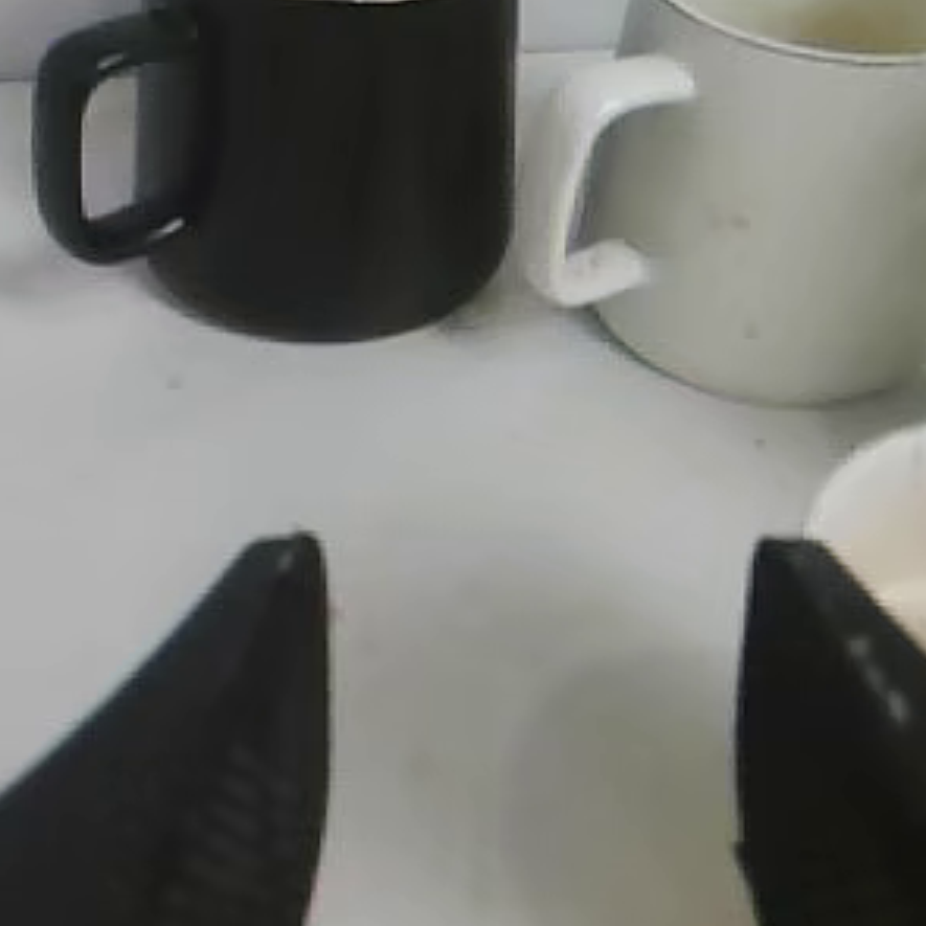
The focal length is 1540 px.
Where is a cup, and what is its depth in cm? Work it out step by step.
Pixel: (321, 45)
Edges: (35, 85), (512, 102)
Span in pixels = √((512 - 35)² + (102 - 85)²) = 477 px
Physical span ≈ 10.5 cm
Distance from the camera = focal length × physical span / span in pixels = 1540 × 10.5 / 477 = 33.9 cm
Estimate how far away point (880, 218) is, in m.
0.323
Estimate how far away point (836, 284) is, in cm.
32.9
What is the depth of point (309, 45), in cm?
31.3
